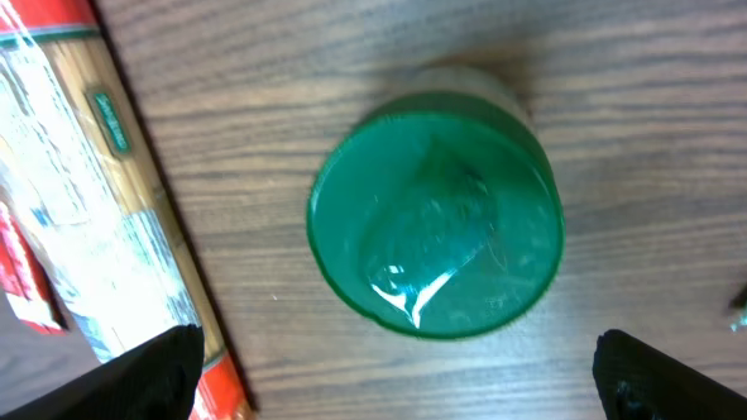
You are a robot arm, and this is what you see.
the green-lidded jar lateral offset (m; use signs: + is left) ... -0.009
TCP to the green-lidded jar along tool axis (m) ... 0.017
